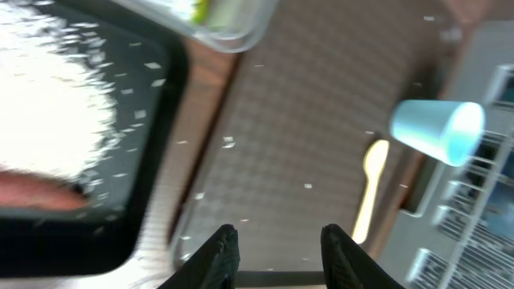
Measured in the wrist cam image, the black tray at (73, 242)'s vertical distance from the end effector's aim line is 9.9 cm down.
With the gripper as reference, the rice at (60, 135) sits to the left.
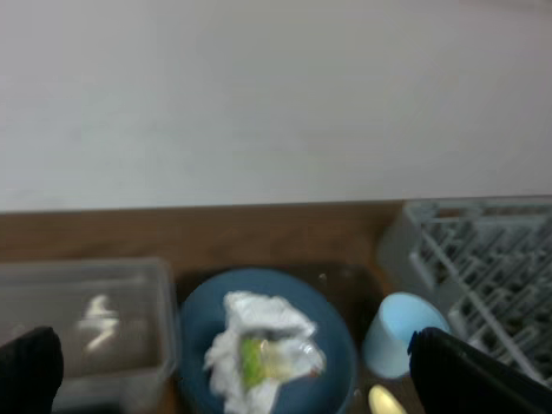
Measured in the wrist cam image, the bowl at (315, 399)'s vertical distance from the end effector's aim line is 29.5 cm down.
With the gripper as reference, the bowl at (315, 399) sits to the right.
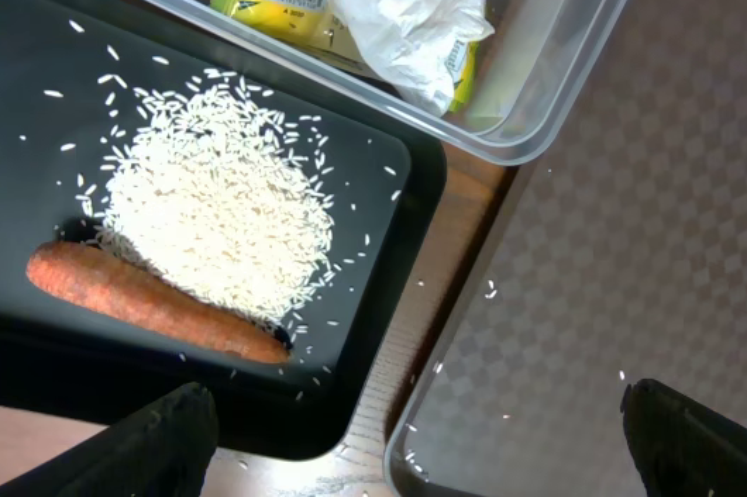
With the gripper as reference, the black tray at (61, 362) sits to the left.
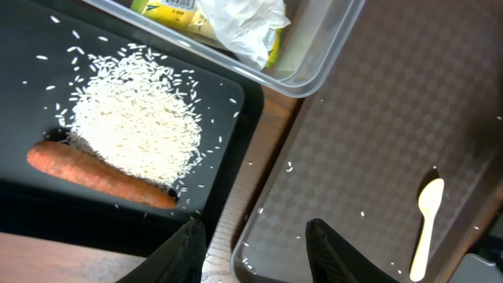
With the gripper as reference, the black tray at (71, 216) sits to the left.
